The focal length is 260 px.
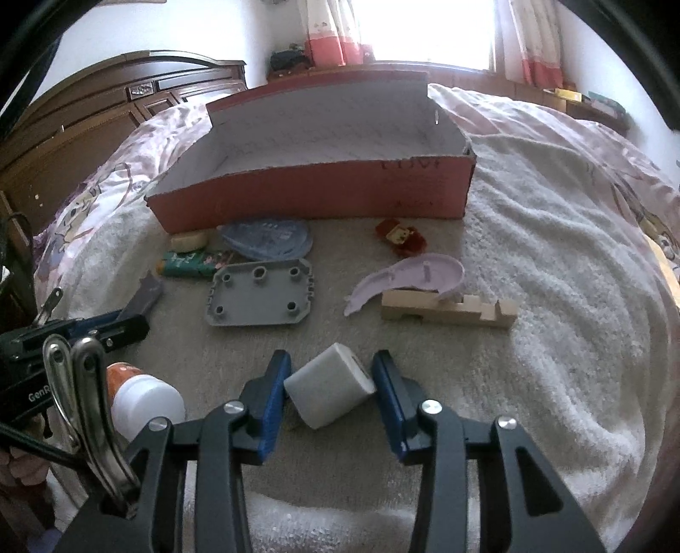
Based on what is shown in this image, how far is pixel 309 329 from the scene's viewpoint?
0.453ft

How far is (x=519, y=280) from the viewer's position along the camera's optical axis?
13.3 centimetres

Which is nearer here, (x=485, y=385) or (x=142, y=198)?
(x=485, y=385)

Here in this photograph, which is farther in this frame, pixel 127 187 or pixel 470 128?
pixel 127 187

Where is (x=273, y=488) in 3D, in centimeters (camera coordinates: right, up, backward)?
(-2.5, -8.9, -9.1)

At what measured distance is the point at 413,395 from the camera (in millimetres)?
84

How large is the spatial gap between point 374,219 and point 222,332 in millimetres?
130

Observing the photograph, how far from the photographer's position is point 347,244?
0.564 ft

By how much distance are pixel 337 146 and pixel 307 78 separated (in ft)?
0.31

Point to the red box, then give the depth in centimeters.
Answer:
(315, 196), 17.3 centimeters

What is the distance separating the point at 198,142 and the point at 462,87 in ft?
7.92

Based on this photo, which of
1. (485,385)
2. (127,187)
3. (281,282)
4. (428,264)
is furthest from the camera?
(127,187)

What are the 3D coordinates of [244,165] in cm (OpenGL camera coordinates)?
(-10.6, 15.7, -28.5)

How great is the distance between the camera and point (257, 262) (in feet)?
0.53

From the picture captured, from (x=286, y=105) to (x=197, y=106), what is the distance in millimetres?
641

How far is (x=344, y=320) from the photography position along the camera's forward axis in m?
0.14

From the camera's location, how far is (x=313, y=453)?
10.0 centimetres

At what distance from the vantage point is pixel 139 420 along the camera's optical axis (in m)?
0.09

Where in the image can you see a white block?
(330, 385)
